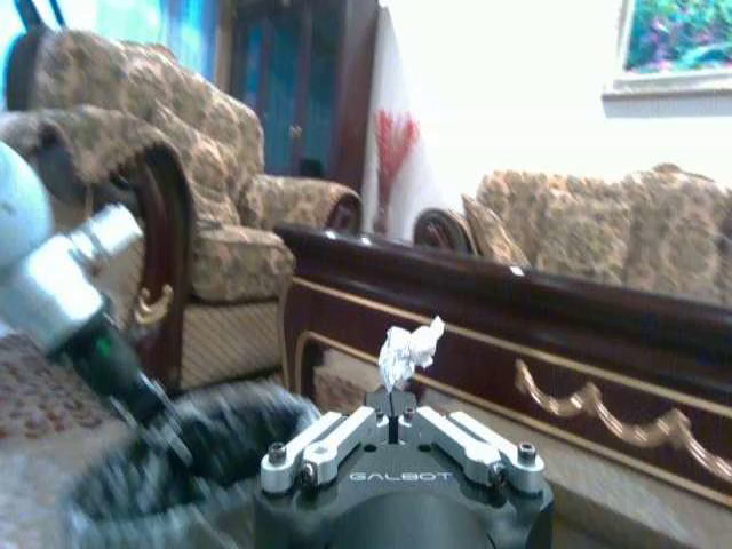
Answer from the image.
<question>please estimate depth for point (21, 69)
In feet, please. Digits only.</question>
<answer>4.5</answer>
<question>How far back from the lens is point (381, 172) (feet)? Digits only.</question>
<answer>9.8</answer>
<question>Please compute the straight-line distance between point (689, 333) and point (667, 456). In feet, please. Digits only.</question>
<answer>0.5</answer>
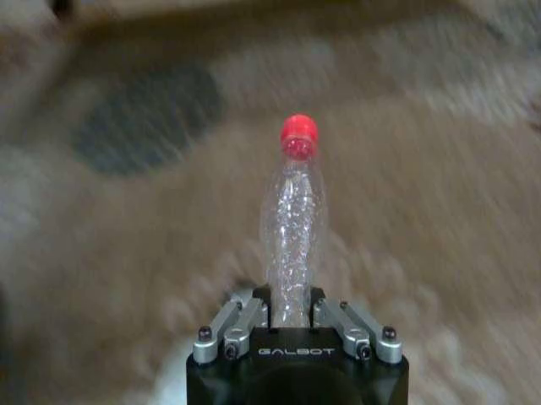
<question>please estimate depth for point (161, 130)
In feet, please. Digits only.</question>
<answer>2.2</answer>
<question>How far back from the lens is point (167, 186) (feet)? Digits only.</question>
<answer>1.9</answer>
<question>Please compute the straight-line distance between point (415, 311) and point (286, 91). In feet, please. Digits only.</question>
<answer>1.7</answer>
